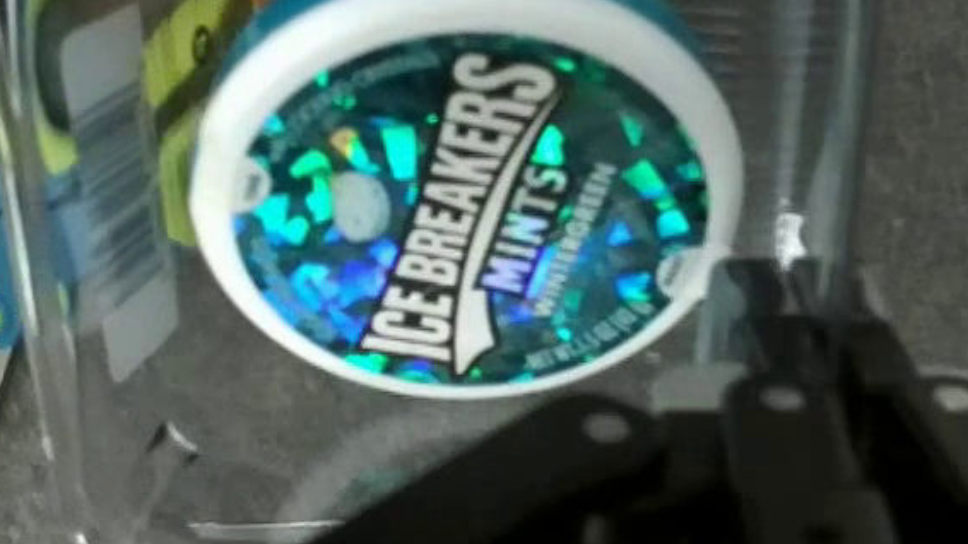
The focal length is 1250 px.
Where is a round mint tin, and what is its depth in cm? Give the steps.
Location: (467, 173)
Edge pixels: (202, 121), (737, 210)
Apparent size = sqrt((737 - 202)^2 + (210 - 121)^2) = 542 px
Actual size ≈ 7.1 cm
Depth = focal length * actual size / apparent size = 1250 * 7.1 / 542 = 16.4 cm
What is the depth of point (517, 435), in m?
0.118
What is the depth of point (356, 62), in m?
0.154
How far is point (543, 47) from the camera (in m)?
0.154
